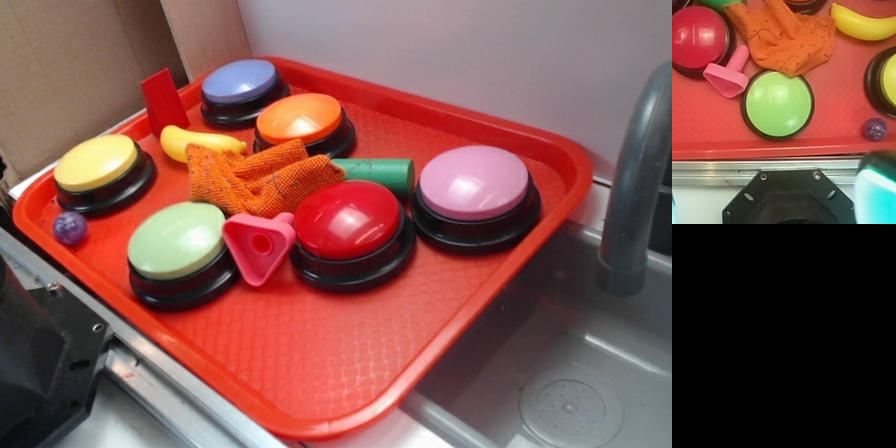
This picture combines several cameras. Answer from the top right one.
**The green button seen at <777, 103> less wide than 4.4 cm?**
no

